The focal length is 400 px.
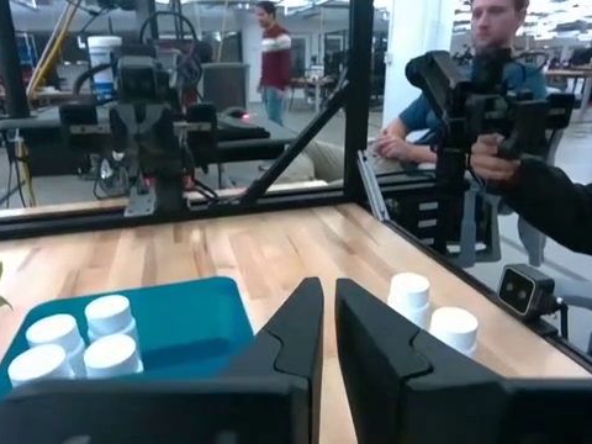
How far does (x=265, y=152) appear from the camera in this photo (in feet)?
4.022

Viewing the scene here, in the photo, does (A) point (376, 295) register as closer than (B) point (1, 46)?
Yes

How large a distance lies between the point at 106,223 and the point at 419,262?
21.93 inches

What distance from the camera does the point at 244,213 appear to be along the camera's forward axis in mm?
812

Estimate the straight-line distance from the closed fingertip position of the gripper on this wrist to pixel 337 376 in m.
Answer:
0.287

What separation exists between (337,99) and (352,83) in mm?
41

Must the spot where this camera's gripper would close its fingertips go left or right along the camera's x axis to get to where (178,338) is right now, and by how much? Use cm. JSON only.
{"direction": "left", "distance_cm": 13.4}

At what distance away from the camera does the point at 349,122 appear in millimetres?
813

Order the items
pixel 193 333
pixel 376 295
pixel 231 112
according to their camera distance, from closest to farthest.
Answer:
pixel 193 333 → pixel 376 295 → pixel 231 112

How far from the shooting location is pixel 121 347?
0.972 feet

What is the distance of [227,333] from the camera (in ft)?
1.403

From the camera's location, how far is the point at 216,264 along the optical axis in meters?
0.599

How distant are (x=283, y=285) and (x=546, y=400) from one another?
20.16 inches

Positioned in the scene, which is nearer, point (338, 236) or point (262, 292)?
point (262, 292)

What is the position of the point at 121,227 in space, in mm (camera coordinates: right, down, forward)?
(-326, 10, 740)

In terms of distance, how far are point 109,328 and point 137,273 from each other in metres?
0.247

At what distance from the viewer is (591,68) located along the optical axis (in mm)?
4224

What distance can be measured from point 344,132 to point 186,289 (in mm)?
559

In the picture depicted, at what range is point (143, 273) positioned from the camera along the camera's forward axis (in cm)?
57.5

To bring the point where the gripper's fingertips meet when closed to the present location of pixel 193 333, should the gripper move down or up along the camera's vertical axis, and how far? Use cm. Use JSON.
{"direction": "down", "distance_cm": 9.9}

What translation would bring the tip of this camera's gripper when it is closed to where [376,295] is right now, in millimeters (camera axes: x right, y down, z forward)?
(95, 75, 406)

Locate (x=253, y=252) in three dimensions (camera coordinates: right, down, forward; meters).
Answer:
(-0.069, 0.049, 0.642)

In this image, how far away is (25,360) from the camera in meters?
0.280

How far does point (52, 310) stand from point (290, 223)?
455 mm

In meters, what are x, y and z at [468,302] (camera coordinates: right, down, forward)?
(0.212, 0.100, 0.492)

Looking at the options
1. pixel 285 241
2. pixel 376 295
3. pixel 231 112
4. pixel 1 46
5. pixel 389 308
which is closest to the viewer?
pixel 389 308

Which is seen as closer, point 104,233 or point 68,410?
point 68,410
